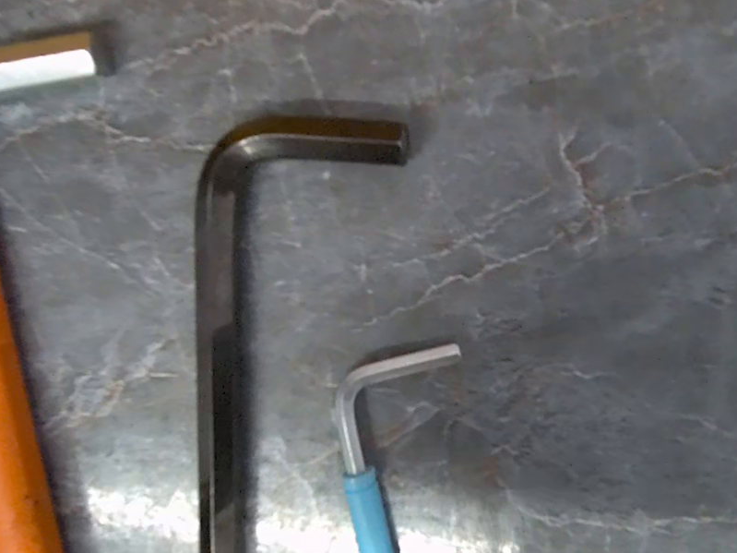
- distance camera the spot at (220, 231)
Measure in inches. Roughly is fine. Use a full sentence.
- The distance between the lens and the spot at (220, 231) is 5 in.
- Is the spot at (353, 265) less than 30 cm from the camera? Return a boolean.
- true
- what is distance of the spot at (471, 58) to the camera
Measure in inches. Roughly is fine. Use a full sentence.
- In this image, the depth of the spot at (471, 58) is roughly 5 in.
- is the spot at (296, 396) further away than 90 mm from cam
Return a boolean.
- true
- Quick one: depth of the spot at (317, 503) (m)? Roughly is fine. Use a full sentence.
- The spot at (317, 503) is at a depth of 0.14 m.
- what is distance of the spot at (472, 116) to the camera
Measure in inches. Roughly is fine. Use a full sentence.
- In camera coordinates, the spot at (472, 116) has a depth of 5 in.
